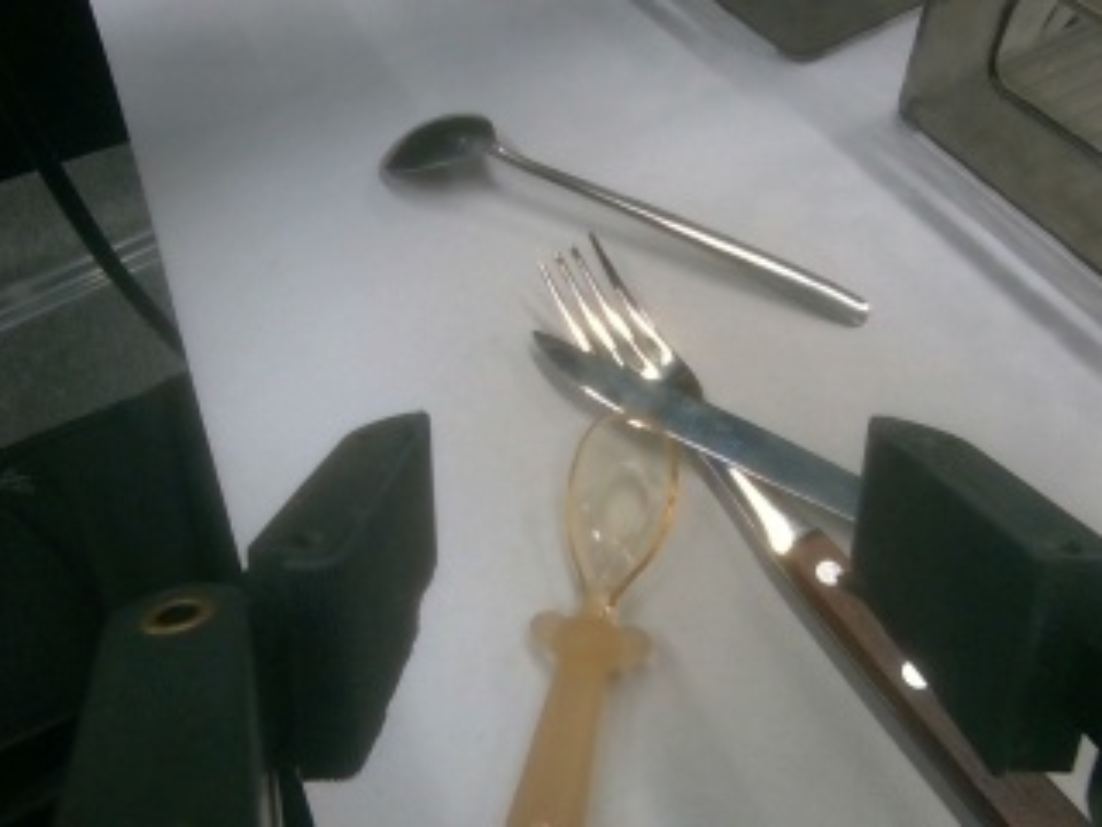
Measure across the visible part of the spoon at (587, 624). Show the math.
Actual size ≈ 2.5 cm
Endpoints: (537, 615), (645, 635)
Size in the image = √((645 − 537)² + (635 − 615)²) = 110 px
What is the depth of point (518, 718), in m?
0.17
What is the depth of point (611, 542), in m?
0.18
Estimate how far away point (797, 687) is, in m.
0.16
